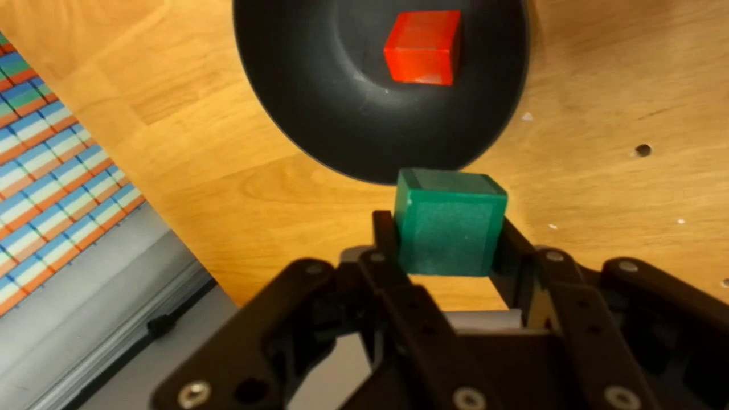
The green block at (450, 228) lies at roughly 14 centimeters from the camera.
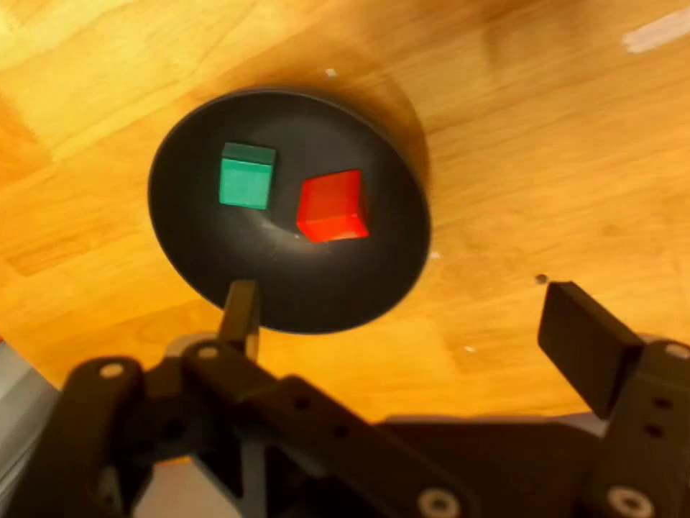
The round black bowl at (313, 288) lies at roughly 38 centimeters from the camera.
